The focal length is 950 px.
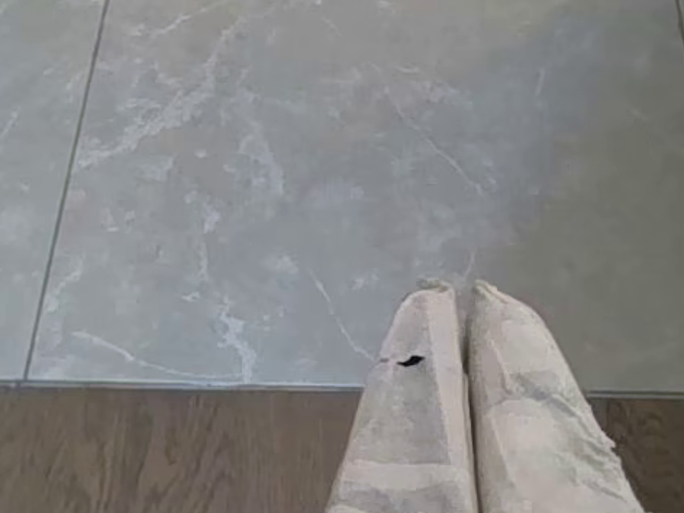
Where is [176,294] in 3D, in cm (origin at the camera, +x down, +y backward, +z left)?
(3.6, -84.4, 14.8)

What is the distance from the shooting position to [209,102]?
0.969m

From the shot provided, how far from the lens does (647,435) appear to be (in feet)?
2.500

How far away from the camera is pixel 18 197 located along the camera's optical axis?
0.906 m

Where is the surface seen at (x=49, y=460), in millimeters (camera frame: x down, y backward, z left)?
(166, -758, 238)

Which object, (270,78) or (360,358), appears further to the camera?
(270,78)

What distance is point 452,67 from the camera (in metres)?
0.993

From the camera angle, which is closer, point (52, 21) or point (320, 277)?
point (320, 277)

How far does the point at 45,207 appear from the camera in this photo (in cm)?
89.9

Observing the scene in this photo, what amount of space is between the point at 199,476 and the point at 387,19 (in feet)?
1.759

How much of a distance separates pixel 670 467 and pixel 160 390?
42.6 cm

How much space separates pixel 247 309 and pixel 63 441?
19.1 centimetres

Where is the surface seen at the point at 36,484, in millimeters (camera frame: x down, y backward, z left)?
(184, -745, 245)

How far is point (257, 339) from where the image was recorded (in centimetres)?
81.7

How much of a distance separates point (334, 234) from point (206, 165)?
0.480 feet

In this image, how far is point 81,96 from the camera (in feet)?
3.201

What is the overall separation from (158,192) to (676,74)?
0.536 meters

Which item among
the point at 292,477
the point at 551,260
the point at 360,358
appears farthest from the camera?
the point at 551,260

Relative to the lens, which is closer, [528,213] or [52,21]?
[528,213]

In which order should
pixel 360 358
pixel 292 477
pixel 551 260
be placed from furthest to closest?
pixel 551 260 > pixel 360 358 > pixel 292 477

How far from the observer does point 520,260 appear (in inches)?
33.83

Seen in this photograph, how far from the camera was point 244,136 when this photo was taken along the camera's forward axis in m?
0.944

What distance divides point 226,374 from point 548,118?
1.361 feet
